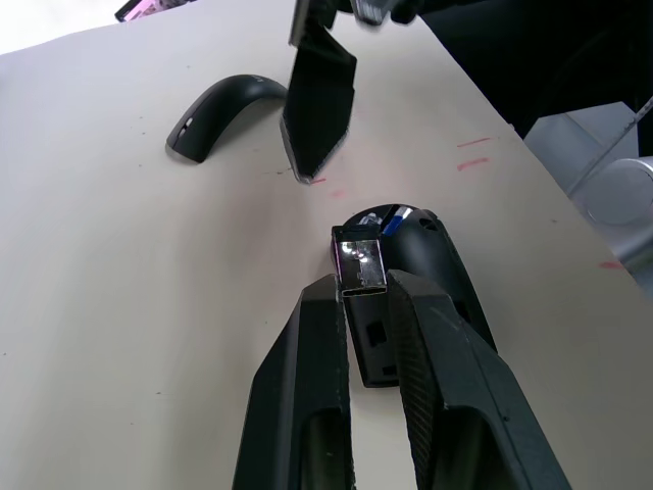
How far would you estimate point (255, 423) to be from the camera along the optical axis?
6.0cm

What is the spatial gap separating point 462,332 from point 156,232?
24.7 cm

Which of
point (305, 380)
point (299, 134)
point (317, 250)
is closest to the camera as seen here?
point (305, 380)

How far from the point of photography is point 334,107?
0.576ft

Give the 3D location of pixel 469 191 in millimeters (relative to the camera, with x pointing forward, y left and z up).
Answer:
(238, -86, 32)

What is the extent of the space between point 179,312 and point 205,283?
22mm

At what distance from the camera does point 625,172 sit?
39.3cm

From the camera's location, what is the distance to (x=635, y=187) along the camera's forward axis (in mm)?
383

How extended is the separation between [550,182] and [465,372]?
0.20 m

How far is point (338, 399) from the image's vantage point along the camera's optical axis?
6.1 centimetres

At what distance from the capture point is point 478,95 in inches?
11.69

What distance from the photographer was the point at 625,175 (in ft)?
1.29

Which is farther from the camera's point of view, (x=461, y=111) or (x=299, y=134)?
(x=461, y=111)

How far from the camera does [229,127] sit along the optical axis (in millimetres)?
341

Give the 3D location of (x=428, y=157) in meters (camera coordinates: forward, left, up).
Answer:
(0.265, -0.068, 0.058)

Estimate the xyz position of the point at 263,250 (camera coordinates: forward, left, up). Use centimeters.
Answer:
(24.1, 3.7, -0.3)

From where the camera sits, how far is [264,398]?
6.4 cm

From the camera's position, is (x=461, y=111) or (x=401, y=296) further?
(x=461, y=111)

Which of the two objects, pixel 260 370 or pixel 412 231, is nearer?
pixel 260 370

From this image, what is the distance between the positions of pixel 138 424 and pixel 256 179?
0.17 meters

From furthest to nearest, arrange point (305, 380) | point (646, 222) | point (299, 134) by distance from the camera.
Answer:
point (646, 222), point (299, 134), point (305, 380)

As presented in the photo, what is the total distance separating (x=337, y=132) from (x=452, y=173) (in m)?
0.11

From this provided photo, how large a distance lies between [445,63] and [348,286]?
285mm
